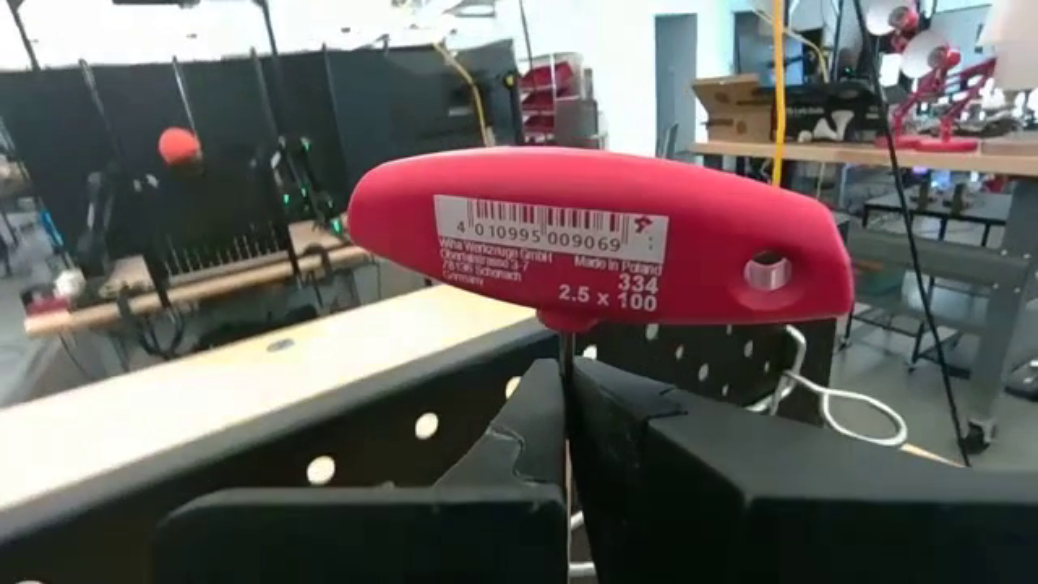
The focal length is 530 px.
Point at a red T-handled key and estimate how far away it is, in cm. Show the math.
Position in the image: (600, 236)
Edge pixels: (596, 323), (606, 153)
Size in pixels = √((606 - 596)² + (323 - 153)²) = 170 px
True size ≈ 2.9 cm
Distance from the camera = focal length · true size / size in pixels = 530 · 2.9 / 170 = 9.0 cm
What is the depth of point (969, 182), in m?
2.199
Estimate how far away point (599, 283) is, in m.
0.090
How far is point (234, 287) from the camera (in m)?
1.908
